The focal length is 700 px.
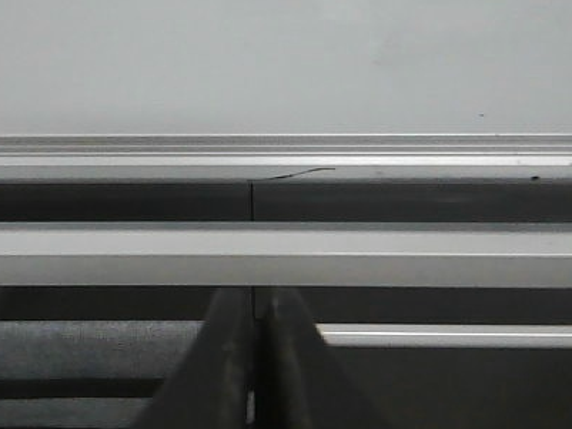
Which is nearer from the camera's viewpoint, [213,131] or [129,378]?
[213,131]

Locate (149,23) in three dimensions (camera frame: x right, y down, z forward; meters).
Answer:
(-0.046, -0.064, 0.229)

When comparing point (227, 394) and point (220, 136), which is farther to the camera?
point (220, 136)

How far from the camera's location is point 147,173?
10.58 inches

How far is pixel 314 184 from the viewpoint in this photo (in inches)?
10.88

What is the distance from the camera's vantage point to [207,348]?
92 millimetres

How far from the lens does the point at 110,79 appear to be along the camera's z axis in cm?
24.3

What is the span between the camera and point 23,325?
33.0 centimetres

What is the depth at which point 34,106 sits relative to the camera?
25.0 centimetres

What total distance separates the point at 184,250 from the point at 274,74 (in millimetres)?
91

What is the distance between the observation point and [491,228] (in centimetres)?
30.1

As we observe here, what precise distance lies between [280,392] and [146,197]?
0.205 metres

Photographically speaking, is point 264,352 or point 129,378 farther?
point 129,378

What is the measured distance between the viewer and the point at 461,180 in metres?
0.275

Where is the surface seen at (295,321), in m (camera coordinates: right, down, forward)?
(0.001, 0.015, 0.100)

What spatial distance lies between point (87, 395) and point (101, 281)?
0.083 meters

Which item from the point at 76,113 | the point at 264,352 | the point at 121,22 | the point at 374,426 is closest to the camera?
the point at 374,426

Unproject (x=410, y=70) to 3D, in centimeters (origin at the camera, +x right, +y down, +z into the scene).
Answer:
(4.3, -5.0, 24.3)

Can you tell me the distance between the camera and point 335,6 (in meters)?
0.226

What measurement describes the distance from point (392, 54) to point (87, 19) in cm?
10.4

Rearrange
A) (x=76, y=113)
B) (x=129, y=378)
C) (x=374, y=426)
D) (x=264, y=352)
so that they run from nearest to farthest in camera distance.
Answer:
(x=374, y=426) < (x=264, y=352) < (x=76, y=113) < (x=129, y=378)

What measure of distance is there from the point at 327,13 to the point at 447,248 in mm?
119

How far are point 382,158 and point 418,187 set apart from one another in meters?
0.022
